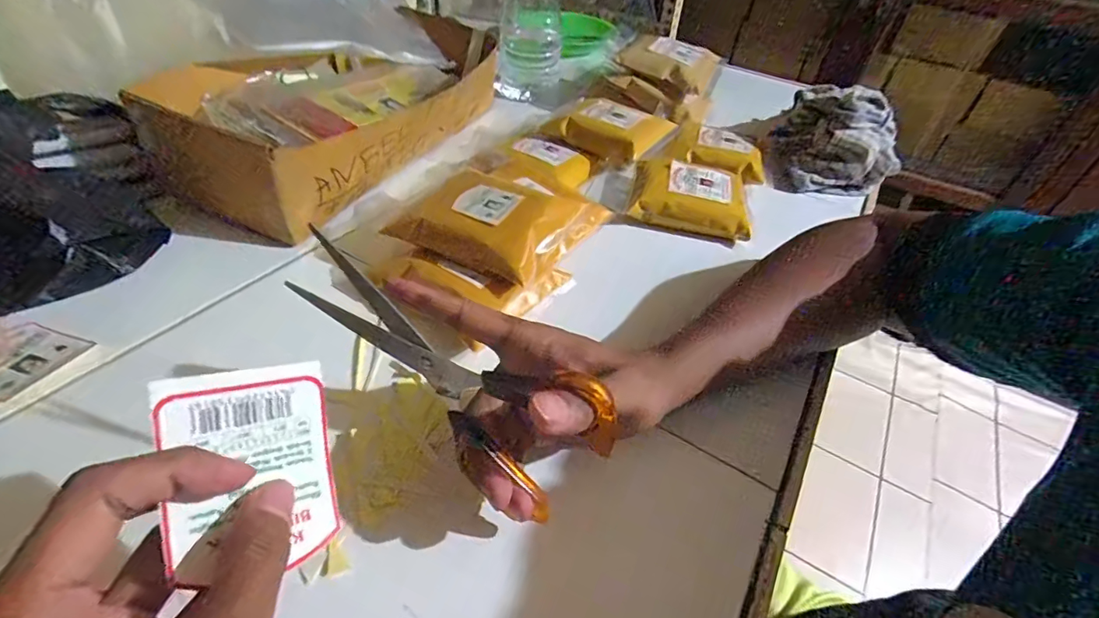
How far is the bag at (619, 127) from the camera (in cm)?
55.5
